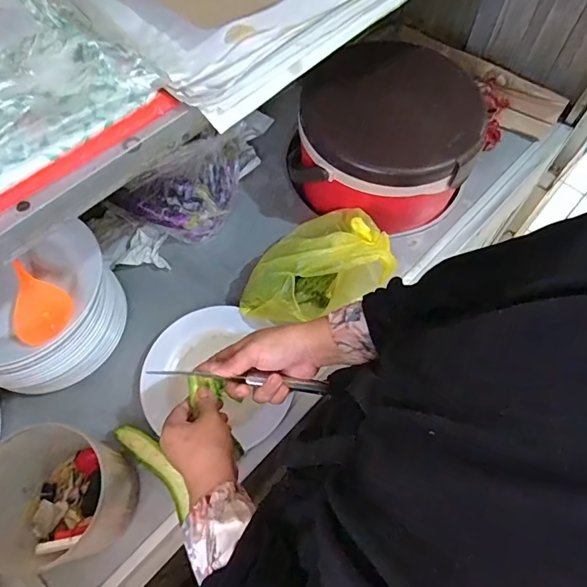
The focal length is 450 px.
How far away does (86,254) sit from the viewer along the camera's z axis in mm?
600

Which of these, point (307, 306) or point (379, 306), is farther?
point (307, 306)

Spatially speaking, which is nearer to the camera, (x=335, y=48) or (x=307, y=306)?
(x=335, y=48)

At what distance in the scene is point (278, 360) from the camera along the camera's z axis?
47.9 cm

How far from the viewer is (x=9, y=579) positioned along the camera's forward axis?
540mm

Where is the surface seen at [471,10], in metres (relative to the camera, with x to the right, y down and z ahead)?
(0.375, -0.591, 0.930)

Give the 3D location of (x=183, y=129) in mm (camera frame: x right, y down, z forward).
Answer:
(-89, -134, 370)

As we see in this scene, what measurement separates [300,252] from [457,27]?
0.712m

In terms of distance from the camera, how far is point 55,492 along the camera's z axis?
1.943 ft

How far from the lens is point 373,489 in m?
0.247

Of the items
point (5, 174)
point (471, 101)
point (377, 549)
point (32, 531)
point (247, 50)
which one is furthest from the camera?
point (471, 101)

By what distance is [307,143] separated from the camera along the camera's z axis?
710mm

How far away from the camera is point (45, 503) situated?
1.922 ft

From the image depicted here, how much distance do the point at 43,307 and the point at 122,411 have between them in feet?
0.627

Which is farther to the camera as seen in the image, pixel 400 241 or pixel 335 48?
pixel 400 241

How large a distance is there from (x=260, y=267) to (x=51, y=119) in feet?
1.343

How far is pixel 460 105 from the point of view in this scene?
73.2 cm

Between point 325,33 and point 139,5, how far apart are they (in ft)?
0.526

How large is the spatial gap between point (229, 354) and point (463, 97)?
572mm

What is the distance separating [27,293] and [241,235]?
33.4cm

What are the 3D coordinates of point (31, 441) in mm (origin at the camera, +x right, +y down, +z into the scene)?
(-324, 185, 565)

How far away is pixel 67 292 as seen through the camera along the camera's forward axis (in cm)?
57.6

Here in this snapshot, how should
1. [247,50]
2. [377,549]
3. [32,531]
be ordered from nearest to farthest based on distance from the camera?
[377,549]
[247,50]
[32,531]
